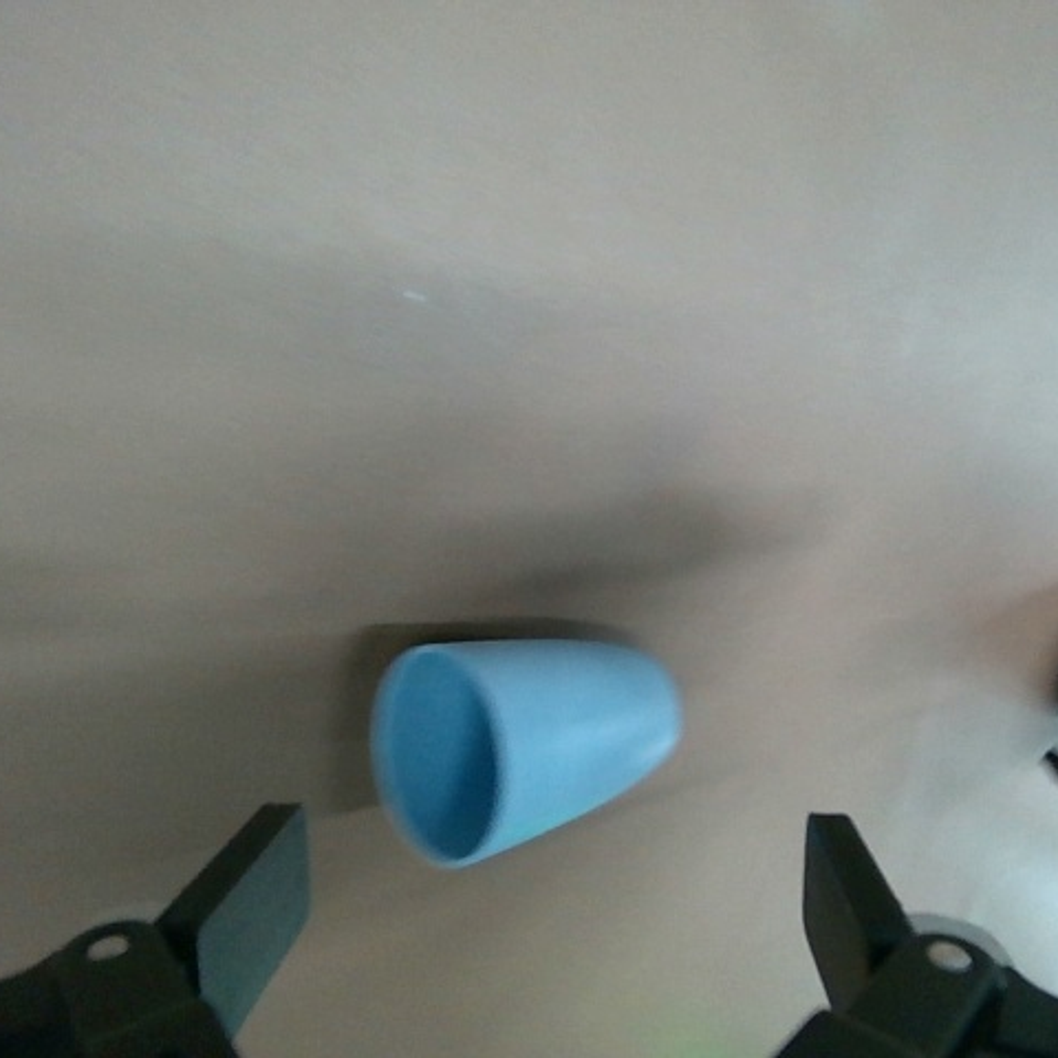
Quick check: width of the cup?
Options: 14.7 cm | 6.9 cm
6.9 cm

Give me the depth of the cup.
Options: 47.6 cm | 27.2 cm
27.2 cm

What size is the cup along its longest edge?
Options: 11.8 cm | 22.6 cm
11.8 cm

